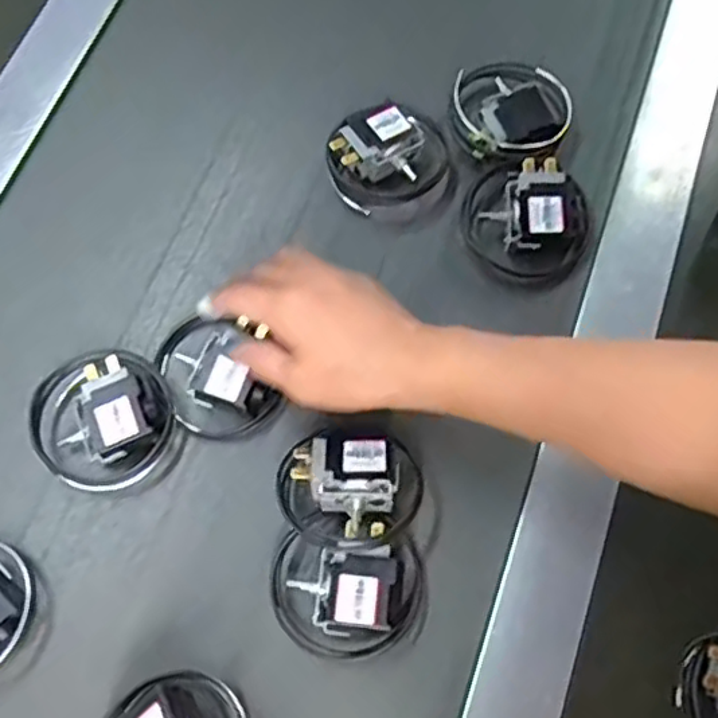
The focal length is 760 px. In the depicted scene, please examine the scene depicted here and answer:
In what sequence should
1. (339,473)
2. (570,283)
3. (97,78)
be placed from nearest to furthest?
(339,473) → (570,283) → (97,78)

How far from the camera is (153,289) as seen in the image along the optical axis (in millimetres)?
499

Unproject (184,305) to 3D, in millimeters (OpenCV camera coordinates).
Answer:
(-112, -34, 491)

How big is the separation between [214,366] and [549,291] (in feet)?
0.705

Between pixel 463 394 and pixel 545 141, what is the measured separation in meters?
0.221

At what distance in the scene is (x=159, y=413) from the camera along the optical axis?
1.480 ft

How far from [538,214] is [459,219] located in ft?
0.166

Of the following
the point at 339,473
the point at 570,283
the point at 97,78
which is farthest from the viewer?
the point at 97,78

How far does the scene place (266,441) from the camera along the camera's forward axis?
463 mm

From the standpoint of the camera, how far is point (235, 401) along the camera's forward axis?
44.0 cm

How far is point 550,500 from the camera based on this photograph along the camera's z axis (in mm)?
424

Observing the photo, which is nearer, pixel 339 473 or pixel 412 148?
pixel 339 473

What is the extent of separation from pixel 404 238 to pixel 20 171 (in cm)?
26.5

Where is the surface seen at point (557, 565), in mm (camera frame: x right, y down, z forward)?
(108, 112, 414)

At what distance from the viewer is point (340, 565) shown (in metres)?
0.408

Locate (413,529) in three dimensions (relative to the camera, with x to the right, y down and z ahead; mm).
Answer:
(31, 98, 438)

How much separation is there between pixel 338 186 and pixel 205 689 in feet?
1.046

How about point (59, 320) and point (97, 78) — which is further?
point (97, 78)

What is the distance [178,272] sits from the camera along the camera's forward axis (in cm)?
50.2

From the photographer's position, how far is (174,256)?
1.672 ft

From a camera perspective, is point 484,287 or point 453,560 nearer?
point 453,560

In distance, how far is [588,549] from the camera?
1.353 feet
